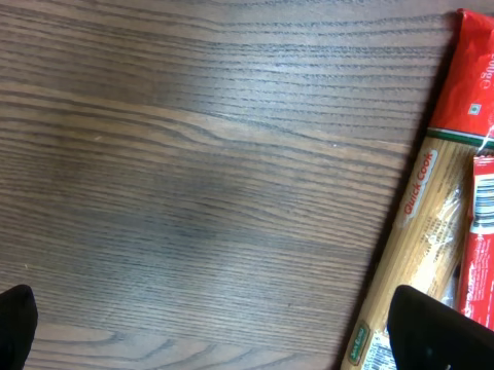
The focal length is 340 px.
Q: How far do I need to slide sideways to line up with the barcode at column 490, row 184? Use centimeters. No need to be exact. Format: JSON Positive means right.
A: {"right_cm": 15}
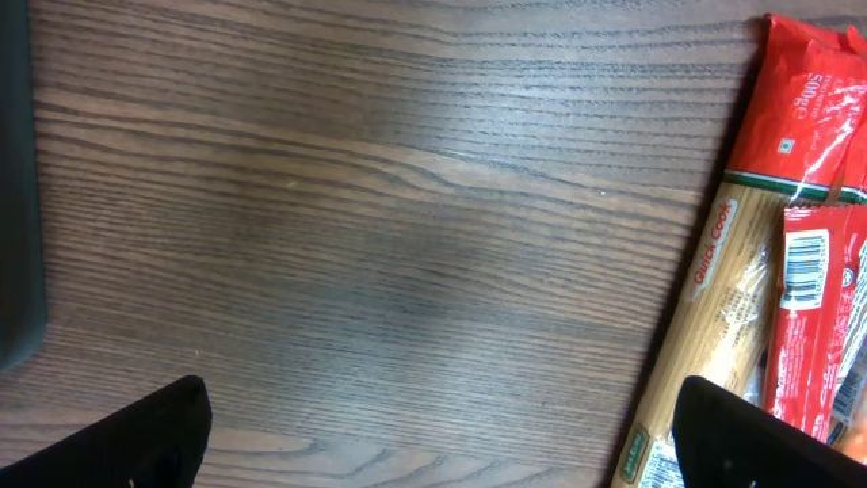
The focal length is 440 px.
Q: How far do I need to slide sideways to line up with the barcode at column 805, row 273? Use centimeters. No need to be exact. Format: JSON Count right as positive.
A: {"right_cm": 15}
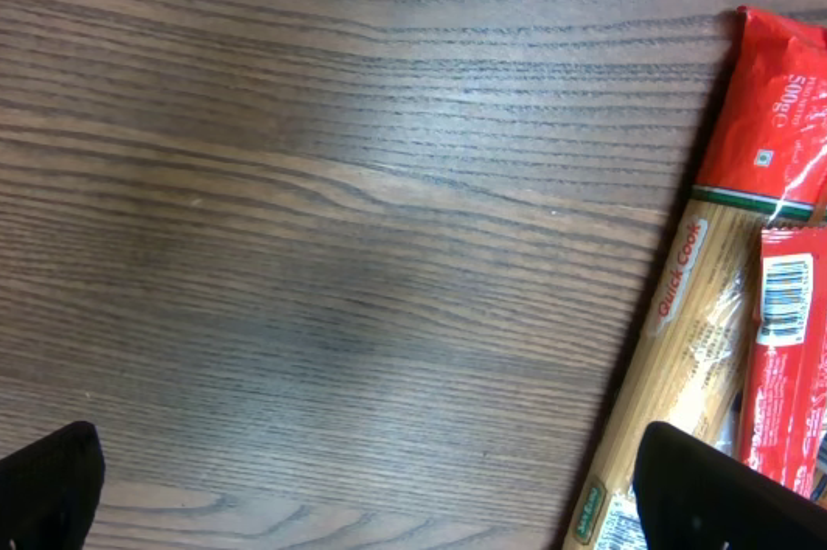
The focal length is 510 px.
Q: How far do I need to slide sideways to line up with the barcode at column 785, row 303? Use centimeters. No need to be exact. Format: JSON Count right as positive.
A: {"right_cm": 15}
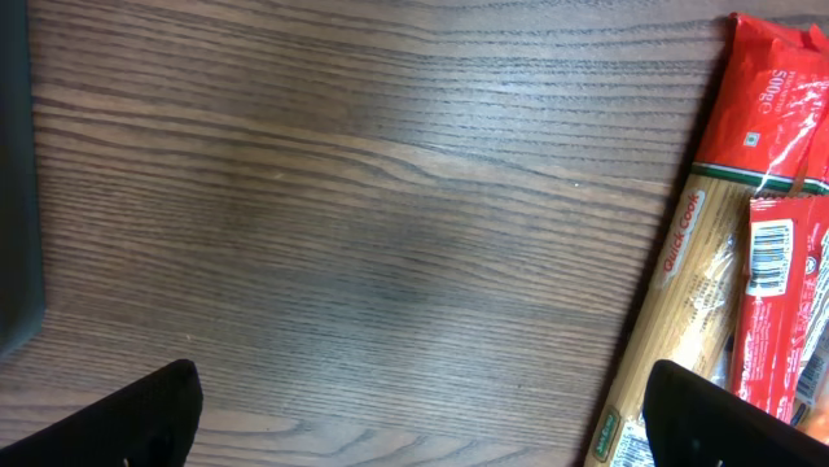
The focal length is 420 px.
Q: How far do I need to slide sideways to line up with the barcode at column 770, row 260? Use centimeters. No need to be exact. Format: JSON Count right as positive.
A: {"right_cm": 15}
